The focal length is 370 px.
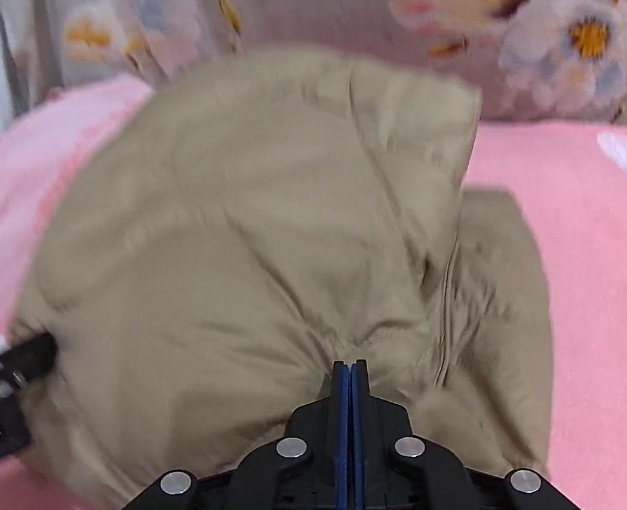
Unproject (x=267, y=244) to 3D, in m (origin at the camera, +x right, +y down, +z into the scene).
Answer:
(-0.016, -0.004, 0.130)

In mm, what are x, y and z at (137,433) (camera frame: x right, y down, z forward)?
(-57, 55, 98)

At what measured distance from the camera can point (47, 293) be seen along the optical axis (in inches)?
5.53

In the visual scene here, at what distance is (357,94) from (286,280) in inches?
5.25

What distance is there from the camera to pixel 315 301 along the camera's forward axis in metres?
0.120

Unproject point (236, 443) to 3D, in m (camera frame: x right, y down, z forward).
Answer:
(-0.023, 0.053, 0.095)

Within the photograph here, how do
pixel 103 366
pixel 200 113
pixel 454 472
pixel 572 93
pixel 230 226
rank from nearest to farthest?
pixel 454 472 < pixel 103 366 < pixel 230 226 < pixel 200 113 < pixel 572 93

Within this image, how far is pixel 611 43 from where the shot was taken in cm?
30.5

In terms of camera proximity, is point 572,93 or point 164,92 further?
point 572,93

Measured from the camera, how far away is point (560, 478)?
128 millimetres

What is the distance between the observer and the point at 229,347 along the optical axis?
0.108 metres

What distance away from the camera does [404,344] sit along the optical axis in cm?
12.0

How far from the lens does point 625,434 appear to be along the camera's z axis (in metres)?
0.133

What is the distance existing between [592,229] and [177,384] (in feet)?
1.108

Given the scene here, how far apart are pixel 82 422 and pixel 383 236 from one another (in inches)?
5.30

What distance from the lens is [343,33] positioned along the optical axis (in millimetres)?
409

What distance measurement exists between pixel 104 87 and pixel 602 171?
74.3cm

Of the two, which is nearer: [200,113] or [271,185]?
[271,185]

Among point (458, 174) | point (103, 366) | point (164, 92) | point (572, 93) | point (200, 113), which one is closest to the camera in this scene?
point (103, 366)

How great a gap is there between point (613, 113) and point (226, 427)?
0.624m

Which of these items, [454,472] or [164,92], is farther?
[164,92]

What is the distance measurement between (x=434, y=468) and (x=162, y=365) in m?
0.084

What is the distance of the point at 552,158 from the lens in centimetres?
35.5
